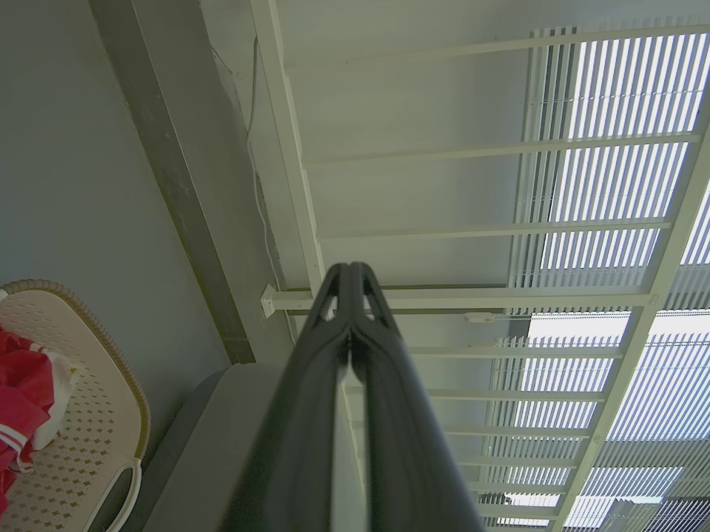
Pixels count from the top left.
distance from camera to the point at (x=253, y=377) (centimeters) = 71
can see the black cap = False
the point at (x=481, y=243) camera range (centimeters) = 105
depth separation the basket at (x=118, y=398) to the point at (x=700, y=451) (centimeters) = 95
